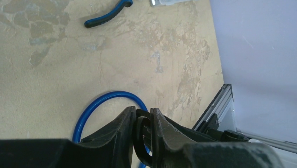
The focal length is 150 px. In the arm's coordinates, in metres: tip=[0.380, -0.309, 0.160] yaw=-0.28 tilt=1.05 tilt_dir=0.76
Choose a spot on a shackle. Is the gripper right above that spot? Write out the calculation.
Shackle: pixel (141, 140)
Where the gripper would land: (88, 98)
Offset right in the image ≈ -0.018 m (measured in the arm's xy plane; from this camera angle, the point appears right of the landing spot)
Offset up in the image ≈ -0.020 m
Image right, in the arm's axes = (cos(yaw), sin(yaw)) = (cos(-0.28), sin(-0.28)) = (0.961, -0.276)
Image up, in the arm's axes = (-sin(yaw), cos(yaw)) = (0.276, 0.961)
Move = offset right * image right + offset up * image up = -0.018 * (0.961, -0.276) + (-0.020) * (0.276, 0.961) = (-0.023, -0.014) m
New position = tip + move = (0.380, -0.309) + (-0.023, -0.014) = (0.357, -0.323) m
Length of the move = sqrt((-0.023)^2 + (-0.014)^2) = 0.027 m
Lined up (within 0.02 m)? 0.027 >= 0.02, so no
